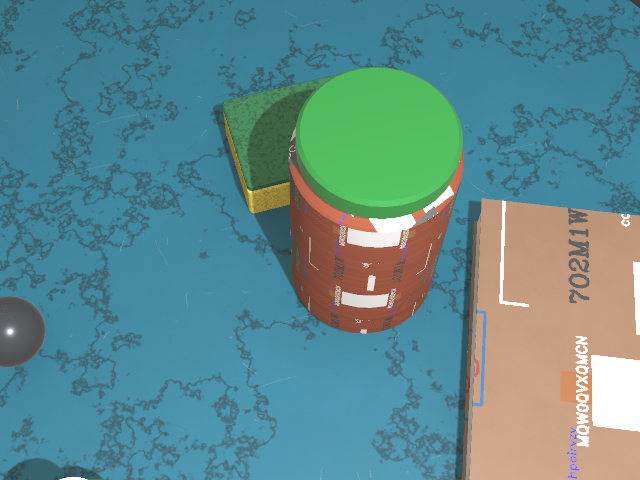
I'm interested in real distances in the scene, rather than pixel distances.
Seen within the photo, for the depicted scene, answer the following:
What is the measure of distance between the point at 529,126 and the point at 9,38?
360mm

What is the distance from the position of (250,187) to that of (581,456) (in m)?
0.24

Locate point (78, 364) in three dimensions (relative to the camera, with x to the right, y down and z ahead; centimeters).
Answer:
(-13.8, 7.1, 52.7)

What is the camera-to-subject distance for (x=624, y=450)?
1.574 feet

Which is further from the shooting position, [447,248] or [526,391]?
[447,248]

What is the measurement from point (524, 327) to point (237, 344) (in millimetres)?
164

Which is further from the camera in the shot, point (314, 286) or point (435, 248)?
point (314, 286)

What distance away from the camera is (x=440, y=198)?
426 millimetres

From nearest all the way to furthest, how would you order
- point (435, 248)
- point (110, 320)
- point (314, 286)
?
point (435, 248), point (314, 286), point (110, 320)

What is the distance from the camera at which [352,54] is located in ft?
2.08

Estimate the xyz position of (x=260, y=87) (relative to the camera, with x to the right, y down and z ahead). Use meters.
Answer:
(-0.040, -0.103, 0.619)

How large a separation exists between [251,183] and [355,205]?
0.15m

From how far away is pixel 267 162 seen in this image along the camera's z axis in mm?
551

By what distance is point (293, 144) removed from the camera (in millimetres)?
441

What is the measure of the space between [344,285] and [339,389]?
0.248 ft

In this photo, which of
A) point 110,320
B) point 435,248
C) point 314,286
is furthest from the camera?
point 110,320

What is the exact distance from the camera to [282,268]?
0.56m

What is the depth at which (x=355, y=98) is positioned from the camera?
0.43m

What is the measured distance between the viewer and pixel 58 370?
1.722 ft

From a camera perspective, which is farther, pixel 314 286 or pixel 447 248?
pixel 447 248

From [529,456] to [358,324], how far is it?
0.12 metres

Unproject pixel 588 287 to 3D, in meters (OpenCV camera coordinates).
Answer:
(0.153, 0.027, 0.523)

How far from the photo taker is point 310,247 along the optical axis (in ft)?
1.53
